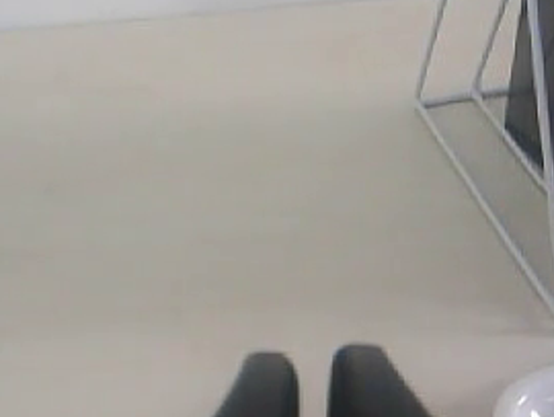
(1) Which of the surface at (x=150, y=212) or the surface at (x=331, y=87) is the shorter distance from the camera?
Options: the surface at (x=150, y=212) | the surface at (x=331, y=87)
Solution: the surface at (x=150, y=212)
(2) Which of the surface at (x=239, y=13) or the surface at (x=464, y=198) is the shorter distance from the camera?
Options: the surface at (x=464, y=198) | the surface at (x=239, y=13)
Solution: the surface at (x=464, y=198)
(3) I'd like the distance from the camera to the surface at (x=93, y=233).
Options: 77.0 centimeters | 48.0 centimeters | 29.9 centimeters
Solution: 48.0 centimeters
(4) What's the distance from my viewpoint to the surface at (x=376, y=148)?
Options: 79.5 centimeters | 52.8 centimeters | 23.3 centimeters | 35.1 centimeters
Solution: 52.8 centimeters
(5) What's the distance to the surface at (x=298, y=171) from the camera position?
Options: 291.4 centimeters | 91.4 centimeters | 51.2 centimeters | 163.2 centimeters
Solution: 51.2 centimeters
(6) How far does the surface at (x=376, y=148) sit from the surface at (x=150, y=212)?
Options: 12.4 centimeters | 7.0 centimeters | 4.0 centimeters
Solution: 12.4 centimeters
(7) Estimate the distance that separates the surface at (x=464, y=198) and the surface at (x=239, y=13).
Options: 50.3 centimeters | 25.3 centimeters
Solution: 25.3 centimeters
